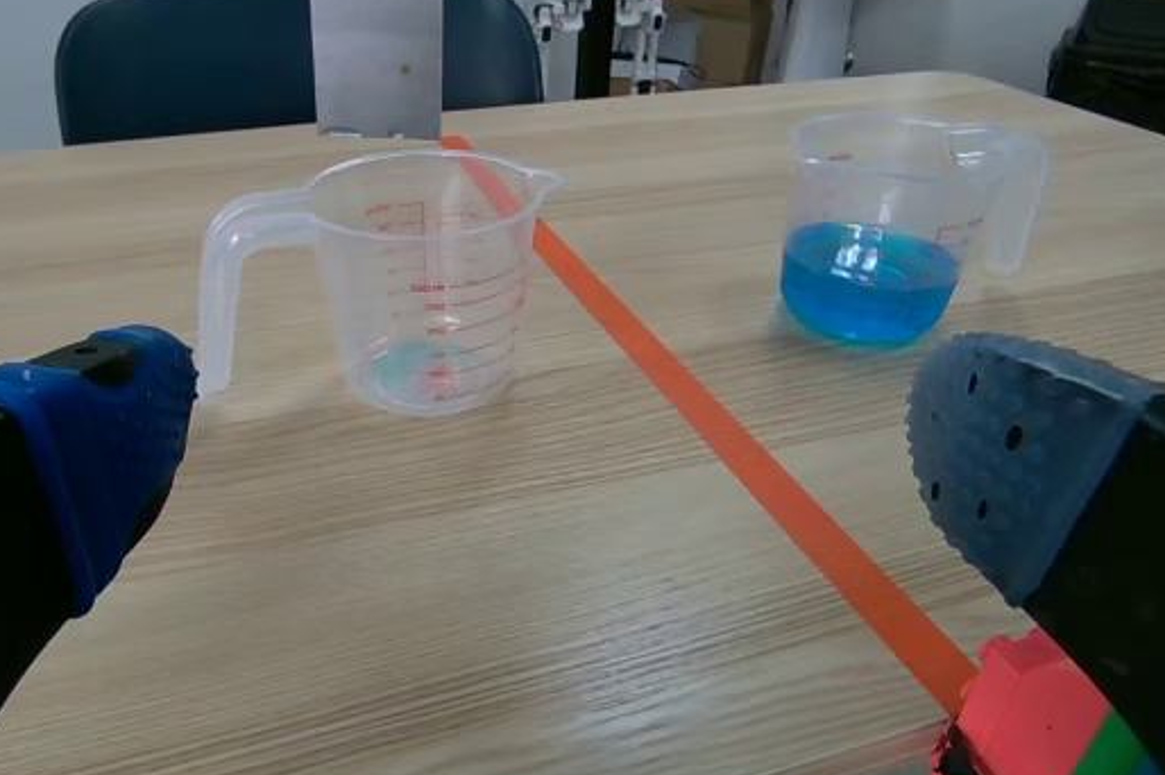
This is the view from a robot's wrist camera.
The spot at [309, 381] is 0.000 metres above the table.
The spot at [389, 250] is 0.076 metres above the table.
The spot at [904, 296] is 0.030 metres above the table.
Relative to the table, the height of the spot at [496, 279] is 0.061 metres.
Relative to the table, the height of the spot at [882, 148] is 0.073 metres.
